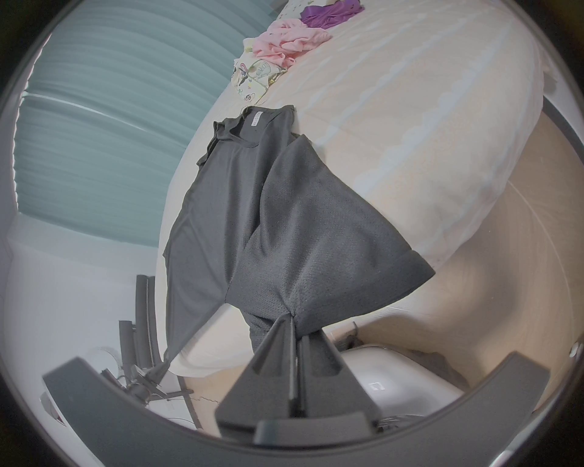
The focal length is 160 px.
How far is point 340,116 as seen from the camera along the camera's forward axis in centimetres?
14.3

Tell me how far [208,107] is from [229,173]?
60.29 inches

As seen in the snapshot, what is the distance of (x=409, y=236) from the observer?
0.099 metres

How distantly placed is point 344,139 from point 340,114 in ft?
0.133

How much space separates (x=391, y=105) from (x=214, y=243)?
29.7 centimetres

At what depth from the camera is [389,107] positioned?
108 millimetres

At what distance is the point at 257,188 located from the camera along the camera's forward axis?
18.3 centimetres

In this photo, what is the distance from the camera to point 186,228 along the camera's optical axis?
363 millimetres

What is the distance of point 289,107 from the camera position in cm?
19.4

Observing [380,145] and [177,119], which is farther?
[177,119]

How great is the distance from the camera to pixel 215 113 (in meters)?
0.630

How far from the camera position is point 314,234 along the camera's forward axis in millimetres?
128

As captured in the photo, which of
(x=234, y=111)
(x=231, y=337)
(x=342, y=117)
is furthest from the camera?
(x=234, y=111)

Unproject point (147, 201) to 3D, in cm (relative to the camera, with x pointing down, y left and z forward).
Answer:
(-39.5, 177.9, 149.4)

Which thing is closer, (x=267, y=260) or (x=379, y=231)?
(x=379, y=231)

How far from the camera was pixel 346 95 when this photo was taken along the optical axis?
0.468ft

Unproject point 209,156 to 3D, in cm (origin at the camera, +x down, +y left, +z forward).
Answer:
(-21.4, 22.9, 38.0)

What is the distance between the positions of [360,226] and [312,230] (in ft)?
0.127

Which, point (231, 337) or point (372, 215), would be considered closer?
point (372, 215)

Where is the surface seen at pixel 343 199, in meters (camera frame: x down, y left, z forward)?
(-0.027, -0.041, 0.119)

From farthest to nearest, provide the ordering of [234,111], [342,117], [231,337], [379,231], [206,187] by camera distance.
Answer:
[234,111] > [206,187] > [231,337] > [342,117] > [379,231]

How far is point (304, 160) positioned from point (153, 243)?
2.814m

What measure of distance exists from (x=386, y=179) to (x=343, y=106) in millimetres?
110
